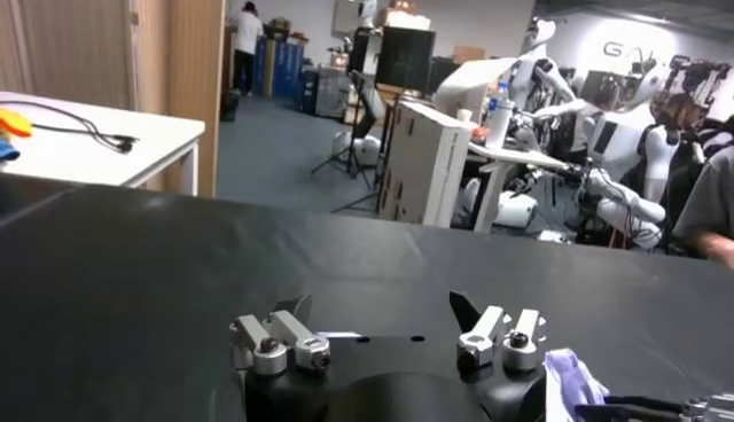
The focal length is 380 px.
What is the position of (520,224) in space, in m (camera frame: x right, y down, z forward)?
(1.221, 0.093, 3.015)

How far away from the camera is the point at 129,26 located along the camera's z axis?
5.061 ft

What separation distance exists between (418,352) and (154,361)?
248 millimetres

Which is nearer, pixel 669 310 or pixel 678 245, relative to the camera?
pixel 669 310

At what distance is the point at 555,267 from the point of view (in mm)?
601

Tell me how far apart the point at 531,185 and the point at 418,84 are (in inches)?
35.25

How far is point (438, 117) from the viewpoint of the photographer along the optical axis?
1.454 meters

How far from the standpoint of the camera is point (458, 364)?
0.509ft

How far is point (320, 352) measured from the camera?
6.02 inches

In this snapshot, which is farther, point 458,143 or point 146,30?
point 146,30

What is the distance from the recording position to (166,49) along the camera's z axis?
1967 millimetres

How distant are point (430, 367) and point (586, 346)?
1.189ft

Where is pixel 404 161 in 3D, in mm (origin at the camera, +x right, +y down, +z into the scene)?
(168, -236, 1737)

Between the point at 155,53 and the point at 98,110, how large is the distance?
98.9cm

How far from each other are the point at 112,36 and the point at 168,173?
796 millimetres

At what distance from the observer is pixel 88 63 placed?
1615 mm

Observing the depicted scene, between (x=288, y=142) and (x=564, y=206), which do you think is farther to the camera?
(x=288, y=142)

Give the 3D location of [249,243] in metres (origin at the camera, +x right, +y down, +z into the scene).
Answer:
(-0.158, 0.041, 0.501)

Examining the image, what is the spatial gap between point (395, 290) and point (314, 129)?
195.56 inches

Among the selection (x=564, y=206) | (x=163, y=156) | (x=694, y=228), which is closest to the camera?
(x=163, y=156)

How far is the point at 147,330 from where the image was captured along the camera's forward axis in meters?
0.331

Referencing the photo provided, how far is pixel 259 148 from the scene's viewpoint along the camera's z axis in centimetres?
391.1

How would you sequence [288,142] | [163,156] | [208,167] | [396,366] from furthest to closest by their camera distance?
[288,142], [208,167], [163,156], [396,366]
